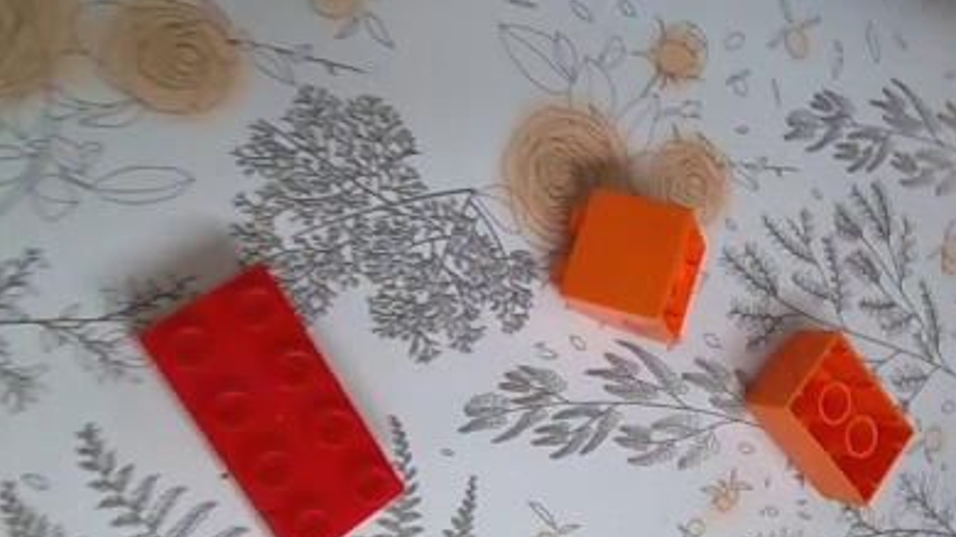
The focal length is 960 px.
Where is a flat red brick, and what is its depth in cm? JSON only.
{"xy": [273, 408], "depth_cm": 21.3}
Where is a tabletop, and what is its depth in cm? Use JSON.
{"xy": [503, 256], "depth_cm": 26.1}
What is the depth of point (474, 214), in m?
0.256
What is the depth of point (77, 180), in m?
0.210
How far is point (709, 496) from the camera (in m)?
0.297
